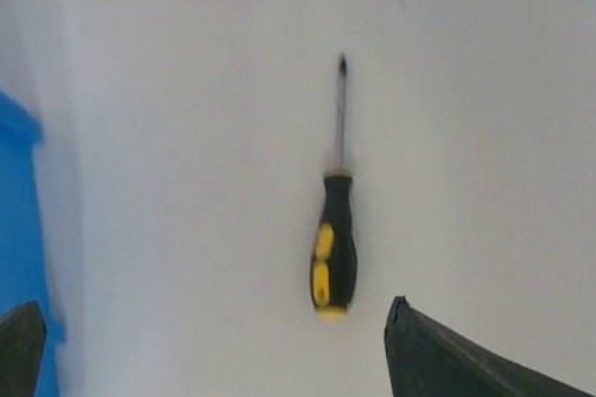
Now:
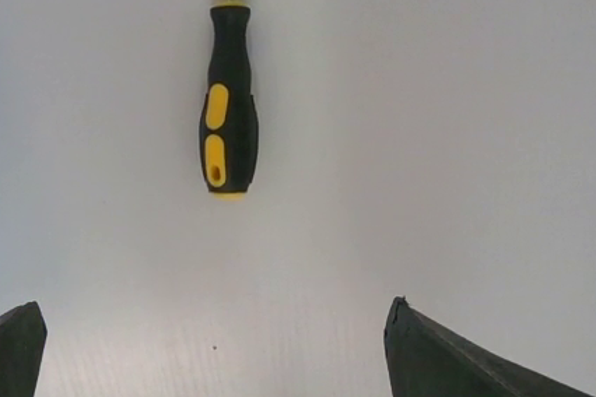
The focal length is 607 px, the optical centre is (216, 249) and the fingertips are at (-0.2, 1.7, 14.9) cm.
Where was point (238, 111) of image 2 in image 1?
[341, 246]
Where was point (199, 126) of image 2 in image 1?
[310, 258]
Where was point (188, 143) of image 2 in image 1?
[301, 275]
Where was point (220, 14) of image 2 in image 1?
[330, 181]
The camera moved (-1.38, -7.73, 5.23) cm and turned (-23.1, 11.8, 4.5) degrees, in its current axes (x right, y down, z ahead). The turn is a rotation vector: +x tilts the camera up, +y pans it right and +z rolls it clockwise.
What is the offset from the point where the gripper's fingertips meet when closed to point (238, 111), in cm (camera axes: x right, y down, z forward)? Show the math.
Match in image 1: (341, 246)
Lens distortion: small
Without the rotation = (341, 246) rotated by (23.1, -11.8, -4.5) degrees = (207, -17)
Disparity in y = -17 - 111 = -128 px
Pixels from centre = -17 - 249 = -266 px
Depth = (focal length * move down - pixels from centre * move ahead) / disparity = (607 * (-7.73) - (-266) * 5.23) / (-128) = (-4692.11 - (-1391.18)) / (-128) = -3300.93 / (-128) = 25.8 cm
Right of the camera = (x - centre x) * depth / focal length = (238 - 216) * 25.8 / 607 = 0.9 cm
Down from the camera = (y - centre y) * depth / focal length = (111 - 249) * 25.8 / 607 = -5.9 cm
From the fingertips = (right, down, depth) - fingertips = (0.9, -5.9, 25.8) - (-0.2, 1.7, 14.9) = (1.1, -7.6, 10.9) cm
Is that point where the fingertips would close? no
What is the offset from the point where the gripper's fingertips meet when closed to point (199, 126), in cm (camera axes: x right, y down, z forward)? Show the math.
Match in image 1: (310, 258)
Lens distortion: small
Without the rotation = (310, 258) rotated by (23.1, -11.8, -4.5) degrees = (175, -2)
Disparity in y = -2 - 126 = -128 px
Pixels from centre = -2 - 249 = -251 px
Depth = (focal length * move down - pixels from centre * move ahead) / disparity = (607 * (-7.73) - (-251) * 5.23) / (-128) = (-4692.11 - (-1312.73)) / (-128) = -3379.38 / (-128) = 26.4 cm
Right of the camera = (x - centre x) * depth / focal length = (199 - 216) * 26.4 / 607 = -0.7 cm
Down from the camera = (y - centre y) * depth / focal length = (126 - 249) * 26.4 / 607 = -5.3 cm
From the fingertips = (right, down, depth) - fingertips = (-0.7, -5.3, 26.4) - (-0.2, 1.7, 14.9) = (-0.5, -7.0, 11.5) cm
Is that point where the fingertips would close? no
